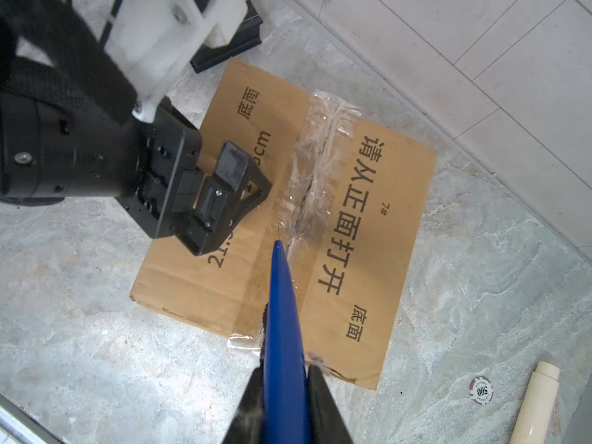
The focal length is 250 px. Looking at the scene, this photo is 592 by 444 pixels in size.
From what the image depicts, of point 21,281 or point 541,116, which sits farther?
point 541,116

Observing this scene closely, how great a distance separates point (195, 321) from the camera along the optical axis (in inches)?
7.48

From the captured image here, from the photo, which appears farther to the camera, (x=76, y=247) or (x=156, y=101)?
(x=76, y=247)

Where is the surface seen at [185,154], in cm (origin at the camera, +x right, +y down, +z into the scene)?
(-5.9, -3.3, 13.0)

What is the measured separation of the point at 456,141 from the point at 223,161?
511 millimetres

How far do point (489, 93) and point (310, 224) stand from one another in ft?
1.305

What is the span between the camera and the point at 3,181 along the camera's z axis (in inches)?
3.69

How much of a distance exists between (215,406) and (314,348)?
0.789ft

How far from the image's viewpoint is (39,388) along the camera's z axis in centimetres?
29.8

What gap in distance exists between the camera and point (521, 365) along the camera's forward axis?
433mm

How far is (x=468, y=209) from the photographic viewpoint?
466mm

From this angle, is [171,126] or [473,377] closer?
[171,126]

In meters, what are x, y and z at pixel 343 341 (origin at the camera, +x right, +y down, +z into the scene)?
(0.038, 0.093, 0.203)

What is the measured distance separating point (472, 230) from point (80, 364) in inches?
25.39

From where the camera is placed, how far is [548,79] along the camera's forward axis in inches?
14.46

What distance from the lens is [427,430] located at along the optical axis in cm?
38.5

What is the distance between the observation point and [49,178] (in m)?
0.105
